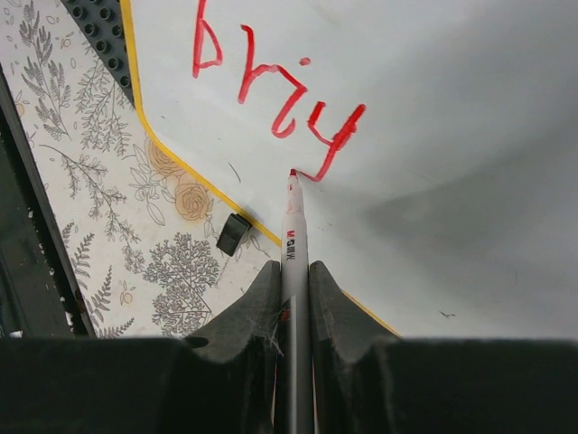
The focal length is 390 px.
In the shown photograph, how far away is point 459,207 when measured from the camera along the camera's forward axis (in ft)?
0.47

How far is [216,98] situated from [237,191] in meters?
0.06

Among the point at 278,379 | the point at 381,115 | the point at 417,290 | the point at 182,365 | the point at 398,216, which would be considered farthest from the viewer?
the point at 417,290

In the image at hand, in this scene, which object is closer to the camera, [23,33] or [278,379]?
[278,379]

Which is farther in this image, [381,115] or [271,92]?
[271,92]

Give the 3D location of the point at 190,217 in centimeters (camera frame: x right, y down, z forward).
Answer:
(-7.1, 0.0, 28.2)

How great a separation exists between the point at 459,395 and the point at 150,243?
0.932ft

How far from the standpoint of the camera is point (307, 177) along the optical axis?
0.19 meters

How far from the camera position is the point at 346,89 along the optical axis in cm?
14.2

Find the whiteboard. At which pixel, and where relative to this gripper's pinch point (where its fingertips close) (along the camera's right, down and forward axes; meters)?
(498,108), offset (0.059, -0.052, -0.037)

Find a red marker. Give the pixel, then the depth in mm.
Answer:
[293, 244], 143 mm

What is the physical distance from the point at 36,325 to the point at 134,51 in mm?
238

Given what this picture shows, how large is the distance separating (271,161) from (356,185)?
0.05 metres

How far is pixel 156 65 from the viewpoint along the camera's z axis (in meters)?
0.20

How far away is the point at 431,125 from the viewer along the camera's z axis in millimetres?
129

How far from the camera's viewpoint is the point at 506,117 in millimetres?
113

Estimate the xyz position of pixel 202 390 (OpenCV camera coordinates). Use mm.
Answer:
(-10, 20, 44)

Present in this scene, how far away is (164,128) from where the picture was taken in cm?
23.9

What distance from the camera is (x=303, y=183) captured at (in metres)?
0.19
